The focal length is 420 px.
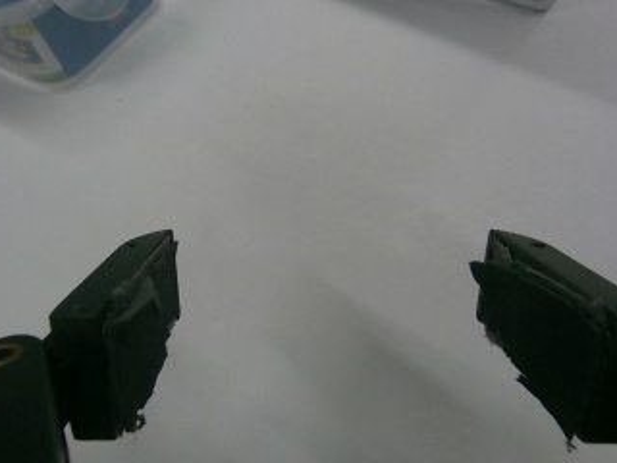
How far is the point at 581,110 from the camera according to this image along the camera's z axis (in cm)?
18.4

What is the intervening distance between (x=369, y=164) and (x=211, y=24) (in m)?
0.112

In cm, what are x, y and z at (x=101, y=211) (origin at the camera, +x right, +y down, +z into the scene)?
(-8.0, -0.8, 15.8)

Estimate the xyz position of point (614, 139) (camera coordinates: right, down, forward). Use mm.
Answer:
(126, -38, 177)

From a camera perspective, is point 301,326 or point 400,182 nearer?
point 301,326

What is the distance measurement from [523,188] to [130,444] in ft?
0.540

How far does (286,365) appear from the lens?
0.134 metres

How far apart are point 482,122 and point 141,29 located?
6.59 inches

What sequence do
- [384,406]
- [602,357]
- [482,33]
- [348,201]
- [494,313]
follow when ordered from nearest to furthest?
[602,357]
[494,313]
[384,406]
[348,201]
[482,33]

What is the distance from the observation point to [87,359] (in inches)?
2.49

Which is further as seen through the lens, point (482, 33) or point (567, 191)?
point (482, 33)

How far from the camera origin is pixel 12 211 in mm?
157

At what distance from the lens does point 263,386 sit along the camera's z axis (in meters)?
0.131

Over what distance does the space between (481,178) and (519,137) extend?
0.028 meters

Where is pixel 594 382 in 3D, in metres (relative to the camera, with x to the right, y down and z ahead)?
(0.045, 0.024, 0.067)

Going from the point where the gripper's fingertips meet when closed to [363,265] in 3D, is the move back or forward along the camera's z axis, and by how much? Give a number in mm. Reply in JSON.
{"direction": "forward", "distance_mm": 37}

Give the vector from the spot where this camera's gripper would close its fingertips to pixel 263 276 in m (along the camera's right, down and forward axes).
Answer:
(-0.020, 0.010, 0.035)

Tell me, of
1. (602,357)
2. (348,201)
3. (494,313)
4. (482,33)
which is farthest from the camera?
(482,33)

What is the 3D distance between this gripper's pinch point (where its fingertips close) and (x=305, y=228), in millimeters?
44

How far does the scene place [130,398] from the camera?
0.228 ft

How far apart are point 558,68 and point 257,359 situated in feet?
0.605

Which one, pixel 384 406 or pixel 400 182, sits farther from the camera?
pixel 400 182

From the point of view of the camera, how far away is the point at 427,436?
0.413 feet

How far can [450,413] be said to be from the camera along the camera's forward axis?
0.129 metres

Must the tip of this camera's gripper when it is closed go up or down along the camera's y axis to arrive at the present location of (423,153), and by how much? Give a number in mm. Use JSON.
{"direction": "up", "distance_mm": 38}

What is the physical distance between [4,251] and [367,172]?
14.0 centimetres

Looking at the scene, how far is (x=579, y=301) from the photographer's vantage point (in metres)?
0.069
